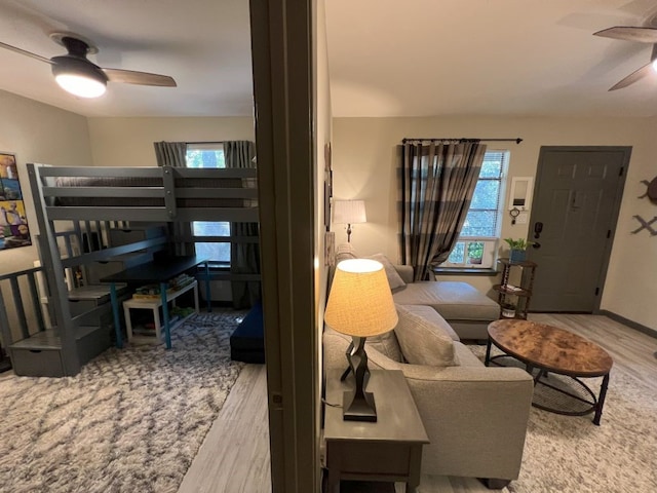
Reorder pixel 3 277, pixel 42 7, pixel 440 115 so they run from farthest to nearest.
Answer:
1. pixel 440 115
2. pixel 3 277
3. pixel 42 7

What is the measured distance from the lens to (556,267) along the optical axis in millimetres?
3451

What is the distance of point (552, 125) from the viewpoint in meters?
3.19

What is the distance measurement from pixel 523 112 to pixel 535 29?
1.78m

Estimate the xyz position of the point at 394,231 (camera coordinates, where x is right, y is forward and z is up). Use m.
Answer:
(0.86, 3.49, 0.19)

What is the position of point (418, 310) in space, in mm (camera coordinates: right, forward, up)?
(838, 2496, -598)

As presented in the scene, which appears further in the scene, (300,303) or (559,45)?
(559,45)

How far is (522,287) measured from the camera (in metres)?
3.48

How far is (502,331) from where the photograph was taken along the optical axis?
2182 millimetres

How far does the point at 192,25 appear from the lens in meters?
1.53

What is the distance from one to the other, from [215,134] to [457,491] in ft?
12.9

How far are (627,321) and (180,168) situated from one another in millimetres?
5120

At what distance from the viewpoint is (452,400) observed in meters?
1.32

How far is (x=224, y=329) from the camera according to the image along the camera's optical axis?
3113 millimetres

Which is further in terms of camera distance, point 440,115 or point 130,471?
point 440,115

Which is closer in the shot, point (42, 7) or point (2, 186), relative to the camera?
point (42, 7)

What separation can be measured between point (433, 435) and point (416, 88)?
264cm

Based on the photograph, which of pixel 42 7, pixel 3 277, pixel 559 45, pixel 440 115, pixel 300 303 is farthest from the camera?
pixel 440 115

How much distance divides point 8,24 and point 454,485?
11.9 ft

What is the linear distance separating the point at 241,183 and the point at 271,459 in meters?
1.97

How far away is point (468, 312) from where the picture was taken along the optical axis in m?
2.67

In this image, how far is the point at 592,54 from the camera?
6.08ft

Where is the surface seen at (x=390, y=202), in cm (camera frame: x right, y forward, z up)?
(80, 344, 56)
